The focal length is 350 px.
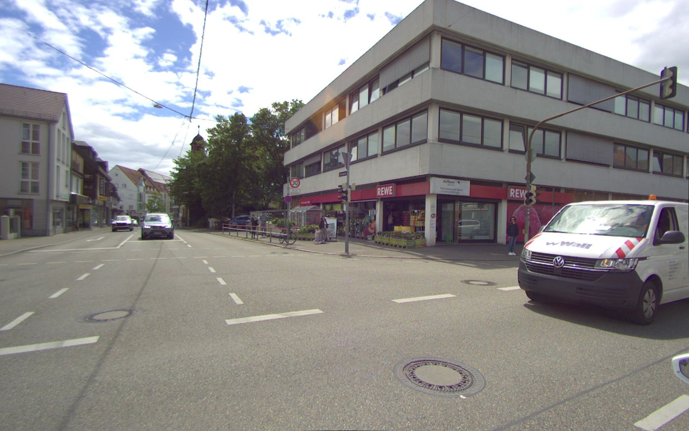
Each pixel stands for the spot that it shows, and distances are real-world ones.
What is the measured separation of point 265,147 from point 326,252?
116 feet

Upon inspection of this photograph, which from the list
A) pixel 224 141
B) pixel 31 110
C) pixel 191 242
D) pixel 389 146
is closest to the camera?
pixel 191 242

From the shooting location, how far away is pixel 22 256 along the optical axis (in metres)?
11.8

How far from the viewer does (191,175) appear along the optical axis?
5200cm

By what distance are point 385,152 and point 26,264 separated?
16.8m

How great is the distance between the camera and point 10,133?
24.2 meters

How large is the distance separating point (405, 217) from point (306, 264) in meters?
13.8

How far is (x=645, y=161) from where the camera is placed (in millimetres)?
27588

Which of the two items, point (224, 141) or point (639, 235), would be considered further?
point (224, 141)

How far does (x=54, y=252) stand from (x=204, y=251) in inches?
208

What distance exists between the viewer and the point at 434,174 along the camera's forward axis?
737 inches

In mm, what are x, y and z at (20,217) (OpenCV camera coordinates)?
(-22806, -40, 24677)

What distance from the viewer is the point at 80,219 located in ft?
128

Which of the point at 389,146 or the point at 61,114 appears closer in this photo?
the point at 389,146

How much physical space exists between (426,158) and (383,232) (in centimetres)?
473

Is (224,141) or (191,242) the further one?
(224,141)

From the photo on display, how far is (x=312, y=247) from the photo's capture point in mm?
16828

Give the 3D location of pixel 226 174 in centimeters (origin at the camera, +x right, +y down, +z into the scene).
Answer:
(-1453, -501, 4253)

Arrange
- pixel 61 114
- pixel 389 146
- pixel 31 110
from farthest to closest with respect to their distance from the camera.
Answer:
pixel 61 114
pixel 31 110
pixel 389 146

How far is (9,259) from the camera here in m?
10.9

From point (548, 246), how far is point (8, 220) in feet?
94.6

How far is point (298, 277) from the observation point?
8545mm

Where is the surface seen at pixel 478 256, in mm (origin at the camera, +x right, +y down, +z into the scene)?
(5306, 1489, 14231)
